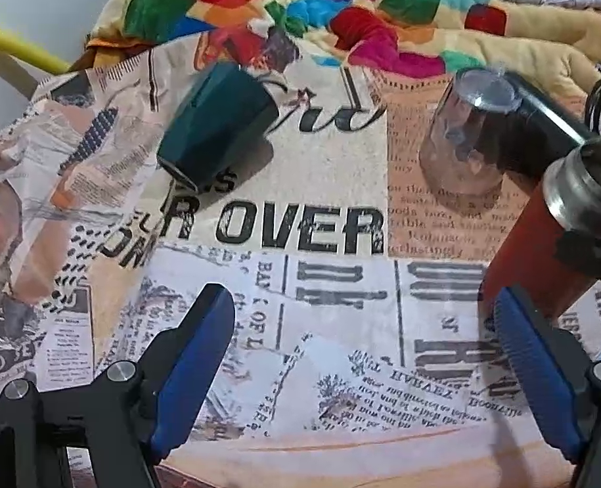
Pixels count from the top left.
1. Okay, the spot at (293, 265) versus the spot at (285, 111): which one's closer to the camera?
The spot at (293, 265).
2. What's the camera's distance to the spot at (507, 49)?
577 mm.
3. Which is nearer to the camera, would you say: the spot at (175, 324) or the spot at (456, 25)?
The spot at (175, 324).
4. Straight-line distance, the spot at (456, 25) to the spot at (285, 111)?
514 mm.
5. Are the camera and the spot at (48, 270) separated by more than 200 mm?
Yes.
